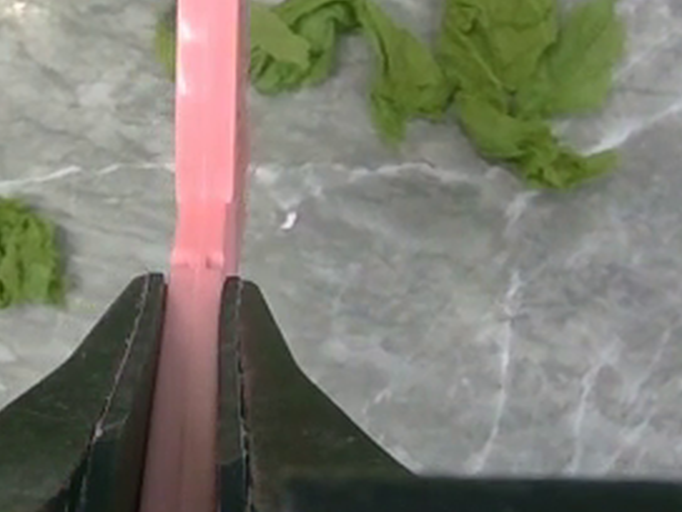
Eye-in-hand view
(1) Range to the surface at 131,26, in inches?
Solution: 14.4in
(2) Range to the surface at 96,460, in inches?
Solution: 3.1in
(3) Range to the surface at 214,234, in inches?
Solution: 5.6in
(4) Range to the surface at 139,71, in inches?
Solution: 14.5in
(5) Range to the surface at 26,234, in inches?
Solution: 14.0in
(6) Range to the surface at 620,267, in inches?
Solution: 15.8in
